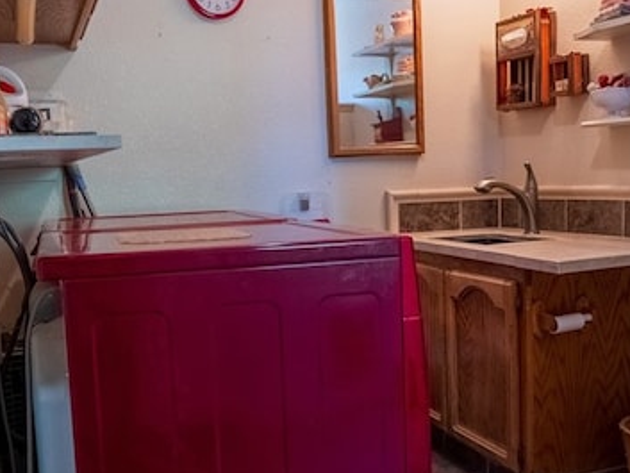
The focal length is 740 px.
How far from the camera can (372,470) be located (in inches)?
45.7

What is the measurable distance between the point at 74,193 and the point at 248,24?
0.94 metres

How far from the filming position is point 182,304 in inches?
42.4

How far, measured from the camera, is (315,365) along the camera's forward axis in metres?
1.13

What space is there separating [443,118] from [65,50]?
1539 millimetres

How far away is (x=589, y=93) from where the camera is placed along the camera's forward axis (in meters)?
2.65

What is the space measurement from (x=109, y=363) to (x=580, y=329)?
171 centimetres

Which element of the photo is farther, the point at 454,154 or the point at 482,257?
the point at 454,154

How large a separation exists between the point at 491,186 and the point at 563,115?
0.43 meters

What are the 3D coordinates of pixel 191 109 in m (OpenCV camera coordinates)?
(-0.47, -0.48, 2.82)

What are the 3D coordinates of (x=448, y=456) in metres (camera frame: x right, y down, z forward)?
(0.52, 0.85, 2.82)

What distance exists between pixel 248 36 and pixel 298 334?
2.01m

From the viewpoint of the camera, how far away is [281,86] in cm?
294

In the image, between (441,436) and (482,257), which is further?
(441,436)

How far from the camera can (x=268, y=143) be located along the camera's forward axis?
2935mm

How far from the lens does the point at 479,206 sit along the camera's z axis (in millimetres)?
3245

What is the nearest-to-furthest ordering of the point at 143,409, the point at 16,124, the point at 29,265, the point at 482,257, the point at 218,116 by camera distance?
the point at 143,409 → the point at 16,124 → the point at 29,265 → the point at 482,257 → the point at 218,116

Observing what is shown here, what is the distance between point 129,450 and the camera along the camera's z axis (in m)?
1.06

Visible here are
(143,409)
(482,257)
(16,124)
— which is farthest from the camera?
(482,257)

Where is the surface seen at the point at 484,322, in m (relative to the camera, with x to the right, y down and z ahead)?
(0.57, 0.29, 2.47)

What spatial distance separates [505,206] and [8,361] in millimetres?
2266

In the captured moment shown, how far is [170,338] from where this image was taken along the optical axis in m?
1.07

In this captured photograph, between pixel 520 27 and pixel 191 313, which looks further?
pixel 520 27
